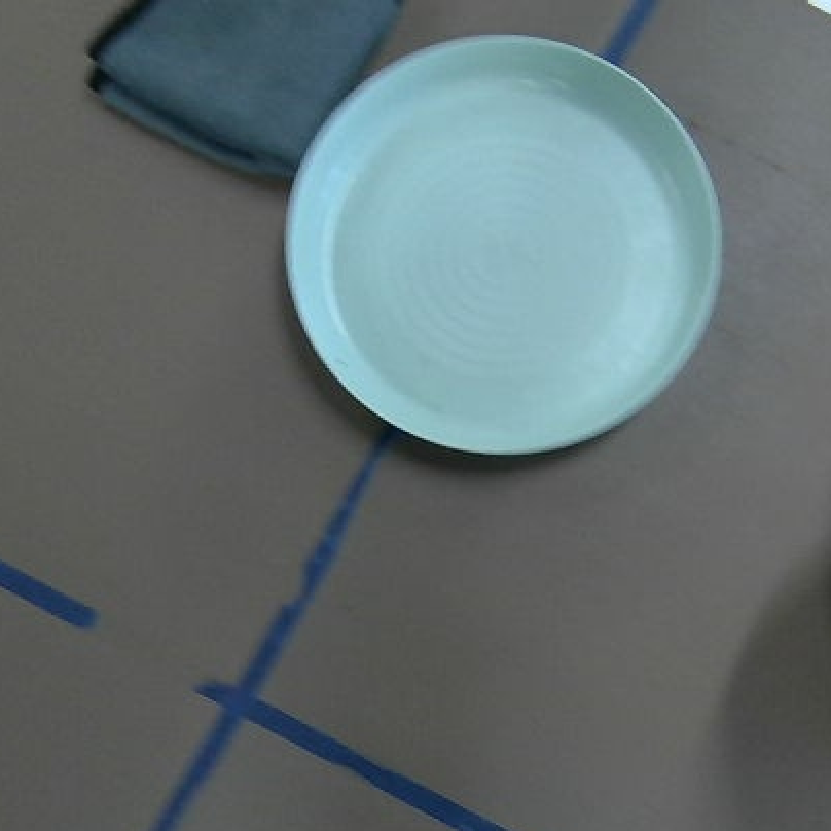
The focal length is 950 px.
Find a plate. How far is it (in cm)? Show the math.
Pixel: (504, 237)
Edge pixels: (286, 245), (720, 245)
Span in the image = 720 - 286 = 434 px
Physical span ≈ 18.9 cm
Distance = focal length × physical span / span in the image = 950 × 18.9 / 434 = 41.4 cm
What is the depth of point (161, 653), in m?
0.409
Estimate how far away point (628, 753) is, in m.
0.409
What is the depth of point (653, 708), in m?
0.411
